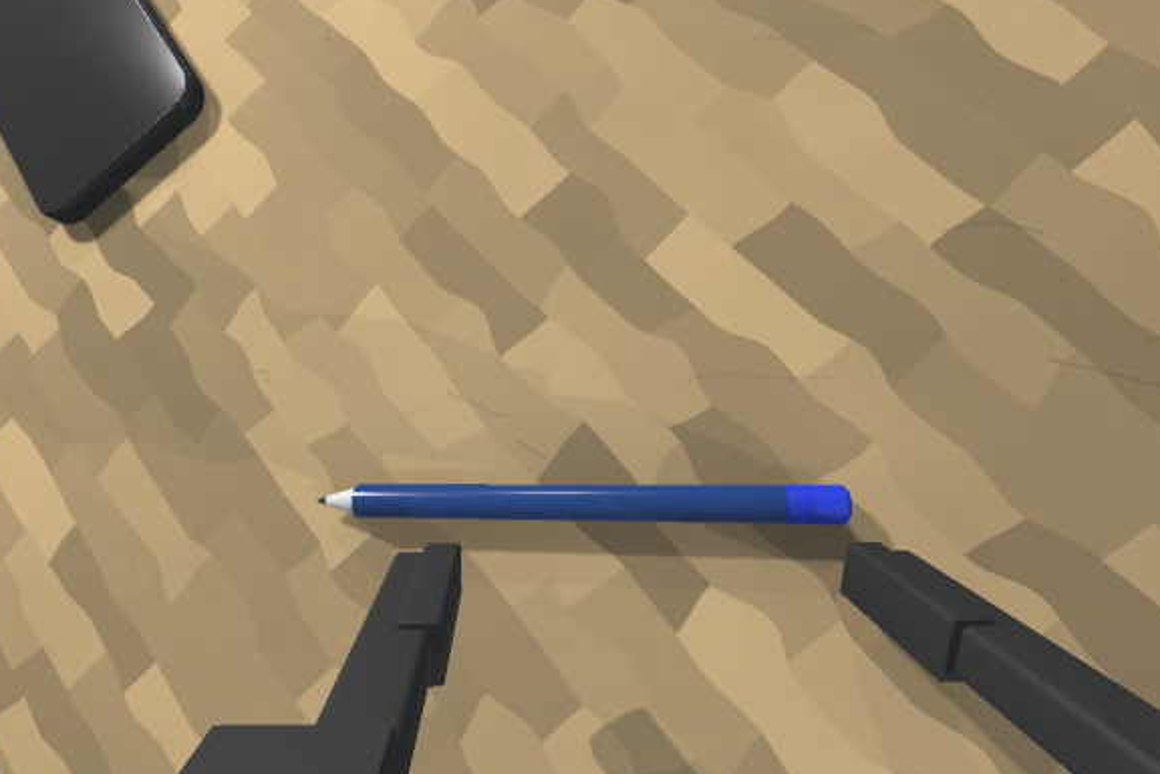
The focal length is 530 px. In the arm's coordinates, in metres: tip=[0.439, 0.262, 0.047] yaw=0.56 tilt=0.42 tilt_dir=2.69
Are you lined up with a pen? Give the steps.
Pen: pixel (603, 502)
Spot straight below the gripper: (651, 557)
Gap right in the picture ≈ -0.011 m
Gap up in the picture ≈ 0.014 m
Picture right, in the arm's axes = (cos(yaw), sin(yaw)) = (cos(0.56), sin(0.56)) = (0.847, 0.531)
Picture up, in the arm's axes = (-sin(yaw), cos(yaw)) = (-0.531, 0.847)
Move = gap right · picture right + gap up · picture up = -0.011 · (0.847, 0.531) + 0.014 · (-0.531, 0.847) = (-0.017, 0.006) m
Target = tip + move = (0.439, 0.262) + (-0.017, 0.006) = (0.422, 0.268) m
Distance to move = √((-0.017)² + 0.006²) = 0.018 m
Lined up (within 0.02 m)? 0.018 < 0.02, so yes
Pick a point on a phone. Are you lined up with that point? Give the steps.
Phone: pixel (63, 63)
Spot straight below the gripper: (651, 557)
Gap right in the picture ≈ -0.203 m
Gap up in the picture ≈ 0.171 m
Picture right, in the arm's axes = (cos(yaw), sin(yaw)) = (cos(0.56), sin(0.56)) = (0.847, 0.531)
Picture up, in the arm's axes = (-sin(yaw), cos(yaw)) = (-0.531, 0.847)
Move = gap right · picture right + gap up · picture up = -0.203 · (0.847, 0.531) + 0.171 · (-0.531, 0.847) = (-0.263, 0.037) m
Target = tip + move = (0.439, 0.262) + (-0.263, 0.037) = (0.176, 0.299) m
Distance to move = √((-0.263)² + 0.037²) = 0.266 m
Lined up (within 0.02 m)? 0.266 ≥ 0.02, so no
